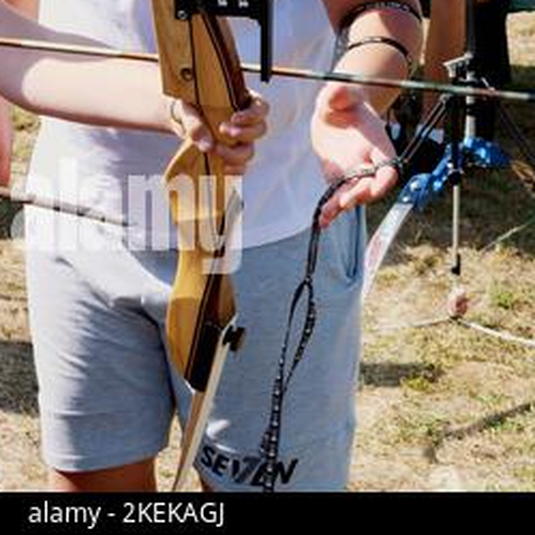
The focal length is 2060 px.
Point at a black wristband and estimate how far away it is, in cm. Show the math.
Pixel: (375, 7)
Endpoints: (345, 16), (414, 7)
Span in pixels = sqrt((414 - 345)^2 + (16 - 7)^2) = 70 px
Physical span: about 7.8 cm
Distance from the camera = focal length * physical span / span in pixels = 2060 * 7.8 / 70 = 229.5 cm
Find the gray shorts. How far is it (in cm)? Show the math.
Pixel: (144, 388)
Endpoints: (37, 354), (358, 362)
Span in pixels = sqrt((358 - 37)^2 + (362 - 354)^2) = 321 px
Physical span: about 38.7 cm
Distance from the camera = focal length * physical span / span in pixels = 2060 * 38.7 / 321 = 248.4 cm
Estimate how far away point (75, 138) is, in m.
2.456
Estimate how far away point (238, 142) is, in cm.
217.4
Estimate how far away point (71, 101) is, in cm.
233.3
